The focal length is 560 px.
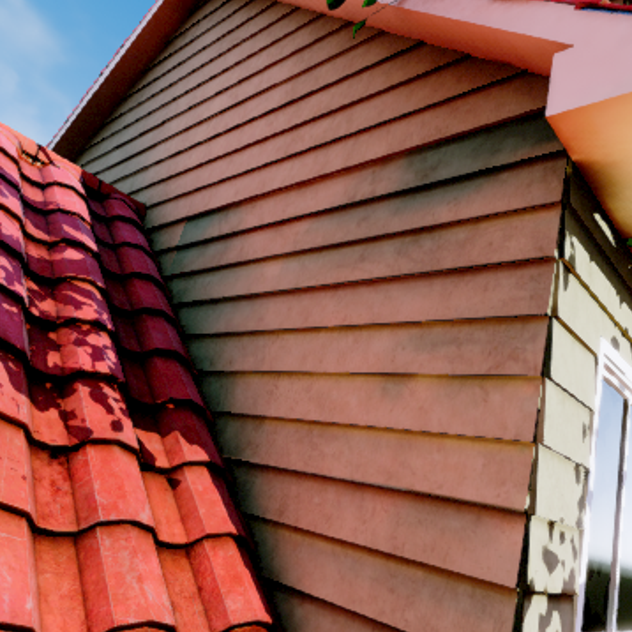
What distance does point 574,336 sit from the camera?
230cm

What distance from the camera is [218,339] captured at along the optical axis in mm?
3626

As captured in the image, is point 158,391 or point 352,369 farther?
point 158,391

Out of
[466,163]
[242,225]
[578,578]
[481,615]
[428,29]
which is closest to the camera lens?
[481,615]

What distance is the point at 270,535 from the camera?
270 cm

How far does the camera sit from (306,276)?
324 centimetres

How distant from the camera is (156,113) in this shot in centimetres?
586

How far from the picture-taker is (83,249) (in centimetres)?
372

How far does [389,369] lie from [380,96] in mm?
1769

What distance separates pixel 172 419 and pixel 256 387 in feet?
1.59

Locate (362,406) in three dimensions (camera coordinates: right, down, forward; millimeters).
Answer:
(222, 425, 2600)

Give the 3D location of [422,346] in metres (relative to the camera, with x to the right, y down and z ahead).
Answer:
(0.48, 0.14, 2.50)

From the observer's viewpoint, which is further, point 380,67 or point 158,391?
point 380,67

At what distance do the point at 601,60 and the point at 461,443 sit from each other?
153cm

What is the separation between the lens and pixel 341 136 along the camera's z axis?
3506 mm

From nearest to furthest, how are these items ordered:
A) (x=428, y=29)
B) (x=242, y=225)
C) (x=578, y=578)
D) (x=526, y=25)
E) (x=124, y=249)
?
(x=578, y=578)
(x=526, y=25)
(x=428, y=29)
(x=242, y=225)
(x=124, y=249)

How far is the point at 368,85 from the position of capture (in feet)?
11.5

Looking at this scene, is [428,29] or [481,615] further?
[428,29]

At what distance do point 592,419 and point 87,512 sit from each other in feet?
6.91

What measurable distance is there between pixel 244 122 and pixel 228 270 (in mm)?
1348

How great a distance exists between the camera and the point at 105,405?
267 cm

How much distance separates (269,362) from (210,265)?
1.13 m

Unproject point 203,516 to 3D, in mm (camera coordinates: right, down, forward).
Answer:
(-503, 911, 2555)
